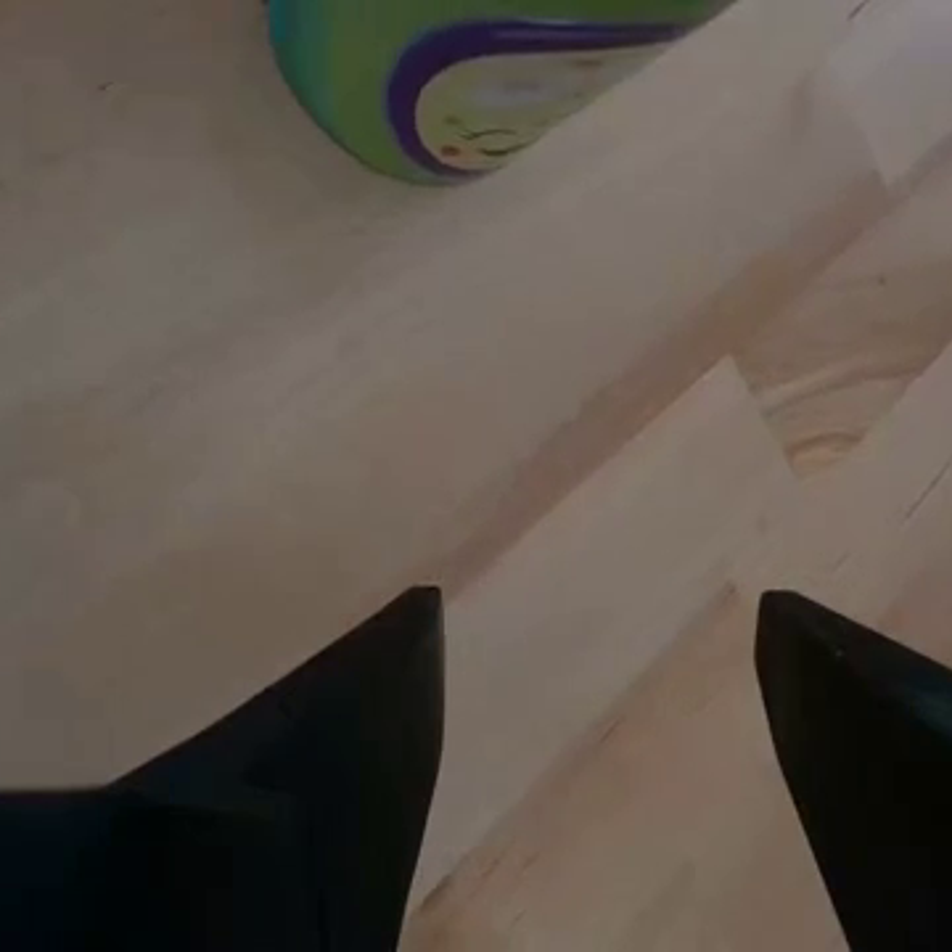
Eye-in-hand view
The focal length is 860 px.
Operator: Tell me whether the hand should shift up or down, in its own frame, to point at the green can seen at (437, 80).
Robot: up
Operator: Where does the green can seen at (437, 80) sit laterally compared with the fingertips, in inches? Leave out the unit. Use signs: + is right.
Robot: -1.0
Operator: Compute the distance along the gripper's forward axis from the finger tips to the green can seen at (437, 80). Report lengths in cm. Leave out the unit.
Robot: 5.3
